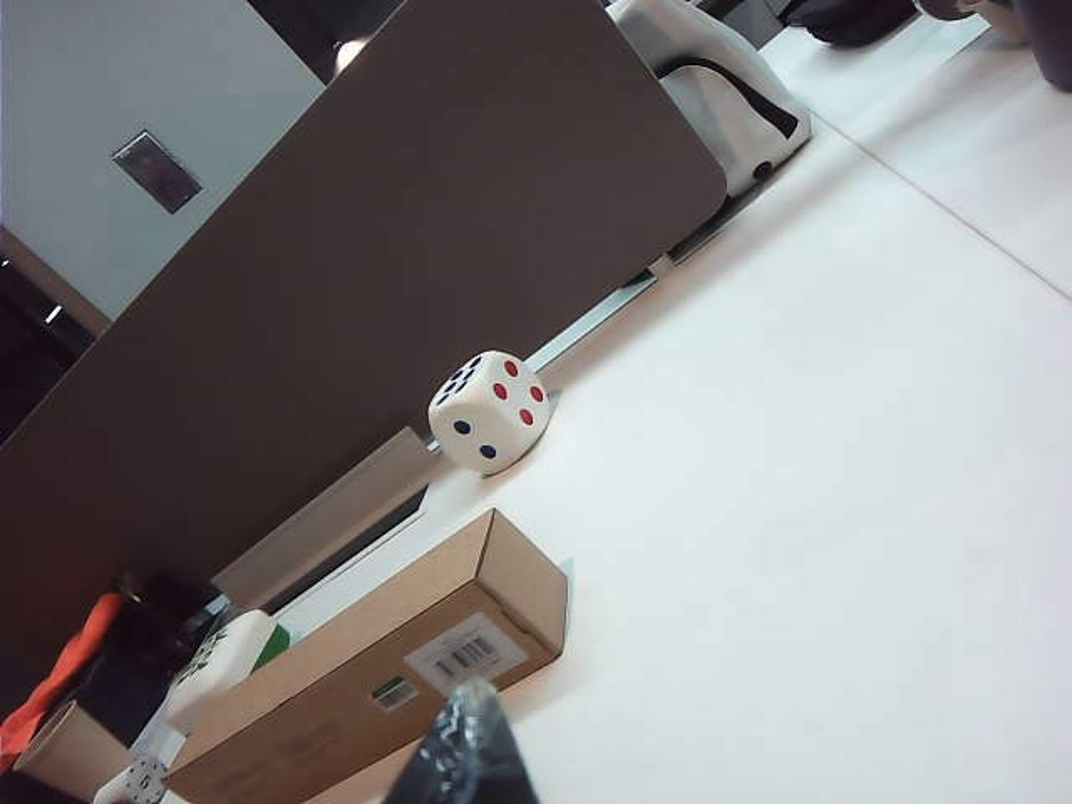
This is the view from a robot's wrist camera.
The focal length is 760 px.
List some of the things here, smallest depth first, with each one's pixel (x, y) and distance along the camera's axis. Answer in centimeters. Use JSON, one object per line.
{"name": "brown cardboard box", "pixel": [367, 684], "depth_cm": 43.3}
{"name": "small white dice", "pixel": [491, 411], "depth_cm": 64.2}
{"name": "brown paper cup", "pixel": [72, 754], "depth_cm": 74.5}
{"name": "orange cloth", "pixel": [17, 731], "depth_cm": 82.1}

